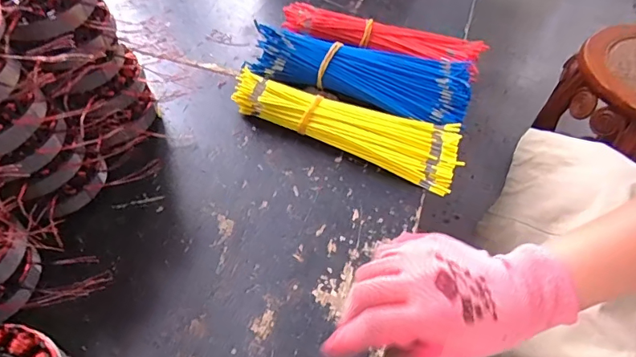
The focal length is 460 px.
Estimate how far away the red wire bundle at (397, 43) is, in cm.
57.0
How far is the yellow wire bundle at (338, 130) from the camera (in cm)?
48.4
